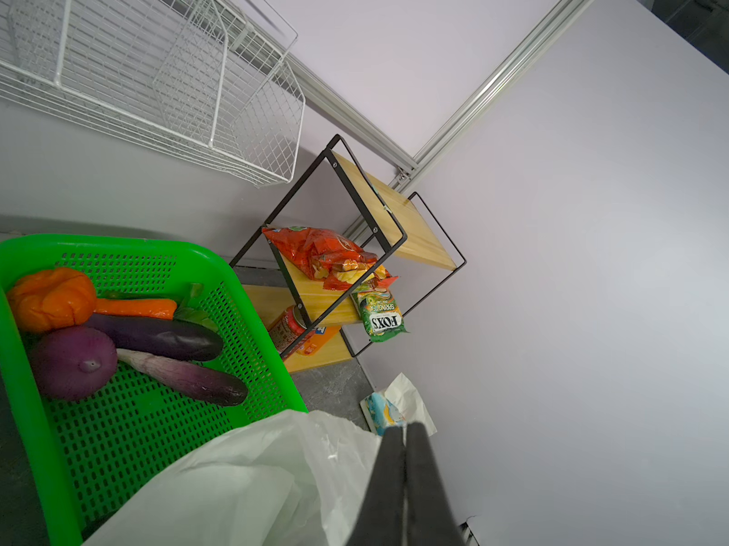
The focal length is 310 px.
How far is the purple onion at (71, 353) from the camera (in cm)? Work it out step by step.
Real size: about 7.3 cm
Edge pixels: (63, 329), (87, 396)
Size in the image = sqrt((87 - 63)^2 + (396 - 329)^2) = 71 px
Depth = focal length * real size / size in the image = 310 * 7.3 / 71 = 31.9 cm
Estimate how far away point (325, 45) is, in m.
0.461
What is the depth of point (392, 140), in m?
0.701
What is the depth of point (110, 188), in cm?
45.5
